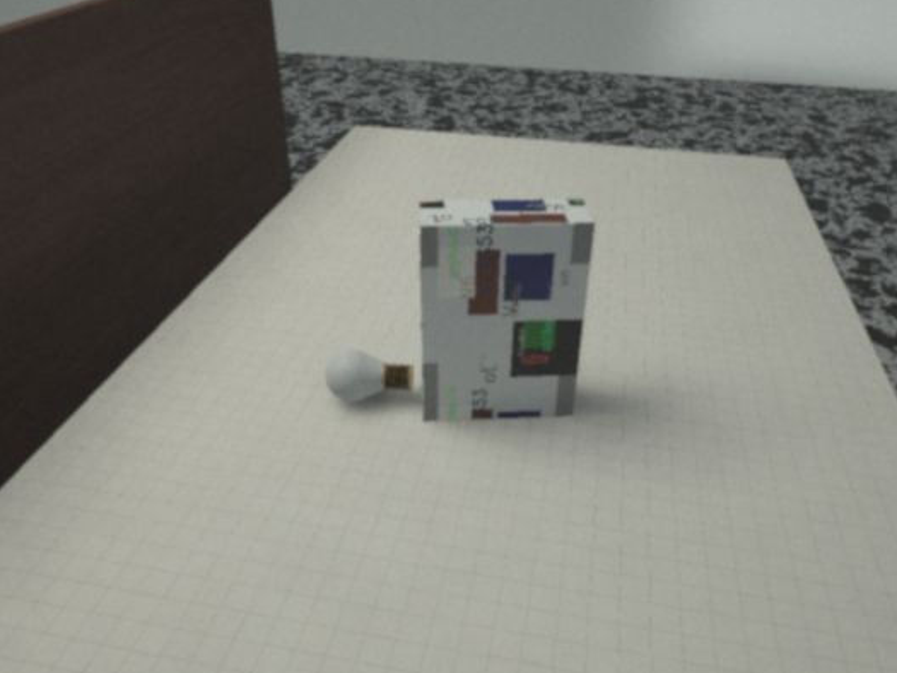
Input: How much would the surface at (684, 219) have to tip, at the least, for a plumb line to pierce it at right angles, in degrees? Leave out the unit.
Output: 0
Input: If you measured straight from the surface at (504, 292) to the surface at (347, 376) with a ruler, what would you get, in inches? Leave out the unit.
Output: 6.5
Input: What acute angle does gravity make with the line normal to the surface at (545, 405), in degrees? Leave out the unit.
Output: 90
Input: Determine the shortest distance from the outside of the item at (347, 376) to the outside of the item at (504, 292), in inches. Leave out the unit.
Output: 0.3
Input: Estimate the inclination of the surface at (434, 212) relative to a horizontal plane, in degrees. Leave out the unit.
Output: 0
